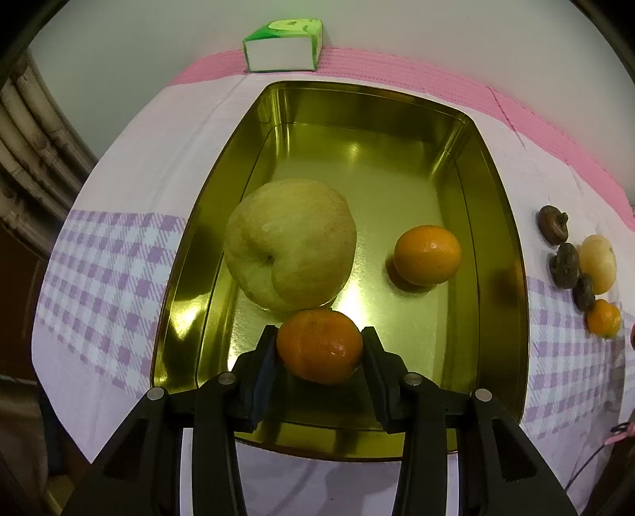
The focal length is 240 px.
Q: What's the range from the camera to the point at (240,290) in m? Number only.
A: 0.139
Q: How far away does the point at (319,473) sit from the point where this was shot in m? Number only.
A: 0.102
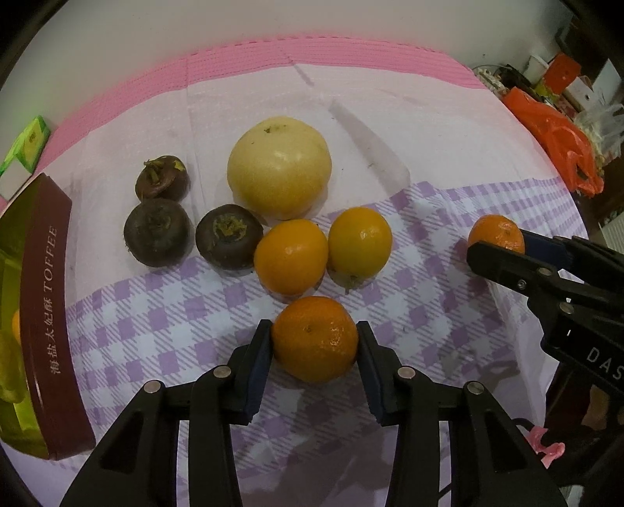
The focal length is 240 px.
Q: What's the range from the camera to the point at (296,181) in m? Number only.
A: 0.118
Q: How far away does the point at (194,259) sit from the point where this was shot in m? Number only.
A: 0.132
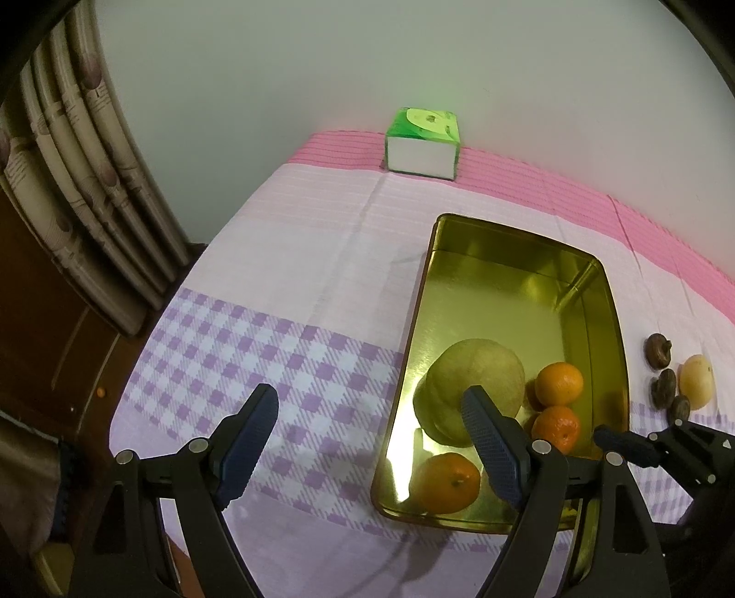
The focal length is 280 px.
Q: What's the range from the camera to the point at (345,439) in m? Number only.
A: 0.177
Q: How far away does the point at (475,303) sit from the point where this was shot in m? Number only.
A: 0.230
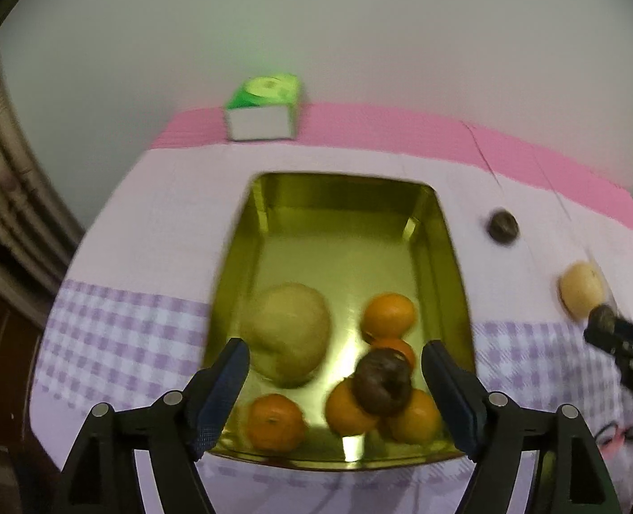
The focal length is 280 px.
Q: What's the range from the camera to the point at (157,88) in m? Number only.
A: 0.397
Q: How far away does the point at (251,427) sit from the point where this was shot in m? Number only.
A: 0.139
